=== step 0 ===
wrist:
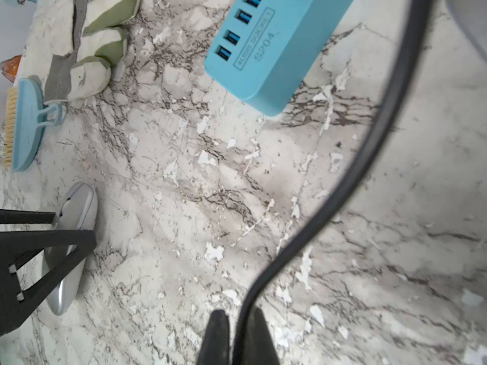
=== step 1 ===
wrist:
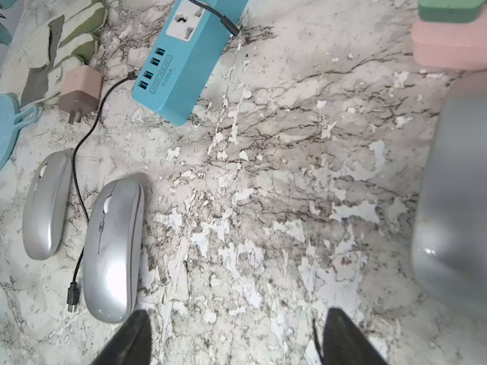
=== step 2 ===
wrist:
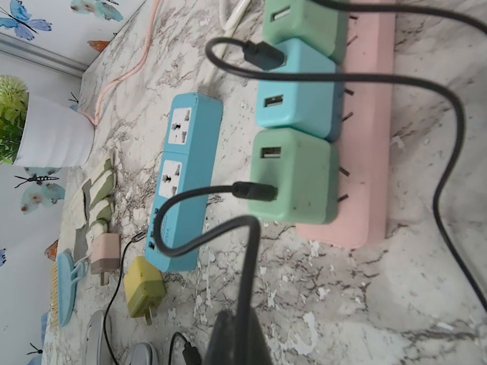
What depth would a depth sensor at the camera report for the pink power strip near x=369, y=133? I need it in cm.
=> approximately 15.7 cm
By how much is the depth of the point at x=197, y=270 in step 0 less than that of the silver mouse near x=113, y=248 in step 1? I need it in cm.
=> 3.4 cm
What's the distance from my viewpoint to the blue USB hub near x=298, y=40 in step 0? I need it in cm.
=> approximately 15.0 cm
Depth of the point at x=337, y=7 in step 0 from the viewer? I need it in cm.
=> approximately 15.4 cm
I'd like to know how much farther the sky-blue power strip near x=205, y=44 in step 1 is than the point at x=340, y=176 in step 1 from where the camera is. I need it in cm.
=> approximately 4.8 cm
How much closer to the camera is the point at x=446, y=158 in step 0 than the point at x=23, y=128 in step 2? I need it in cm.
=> 36.1 cm
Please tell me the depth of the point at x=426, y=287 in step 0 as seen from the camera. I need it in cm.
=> approximately 13.6 cm
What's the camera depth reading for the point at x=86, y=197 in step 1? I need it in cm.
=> approximately 31.0 cm
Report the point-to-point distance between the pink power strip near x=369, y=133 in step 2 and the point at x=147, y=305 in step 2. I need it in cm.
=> approximately 26.8 cm
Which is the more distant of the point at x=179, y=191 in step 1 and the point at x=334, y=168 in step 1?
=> the point at x=179, y=191 in step 1
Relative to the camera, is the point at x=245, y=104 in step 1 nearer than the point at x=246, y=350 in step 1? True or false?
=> false
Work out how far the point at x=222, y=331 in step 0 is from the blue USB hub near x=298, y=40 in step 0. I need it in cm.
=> approximately 12.8 cm
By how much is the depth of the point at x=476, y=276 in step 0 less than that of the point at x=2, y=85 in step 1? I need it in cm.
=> 34.2 cm
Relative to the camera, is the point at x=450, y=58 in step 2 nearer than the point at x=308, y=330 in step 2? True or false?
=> true
